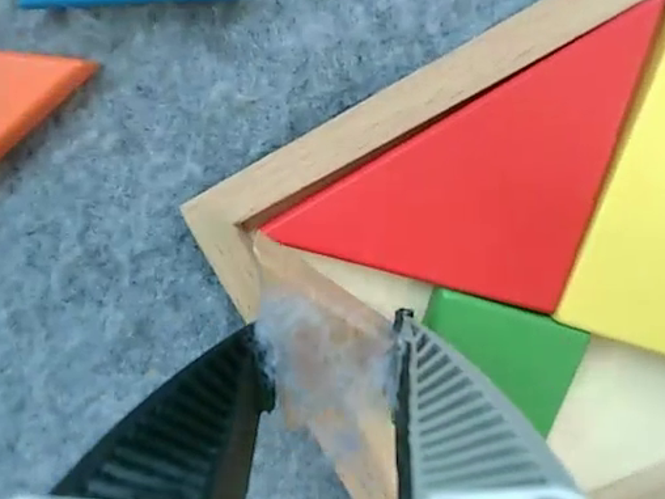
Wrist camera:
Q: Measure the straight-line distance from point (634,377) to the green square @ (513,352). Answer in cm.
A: About 3.3 cm, straight-line.
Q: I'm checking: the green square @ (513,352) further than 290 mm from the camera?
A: No.
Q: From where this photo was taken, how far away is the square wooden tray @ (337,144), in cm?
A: Roughly 12.4 cm from the viewpoint.
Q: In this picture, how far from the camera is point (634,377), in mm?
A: Somewhere near 141 mm.
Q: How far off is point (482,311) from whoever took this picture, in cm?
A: Maybe 13.0 cm.
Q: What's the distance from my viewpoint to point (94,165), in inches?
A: Its depth is about 5.4 in.
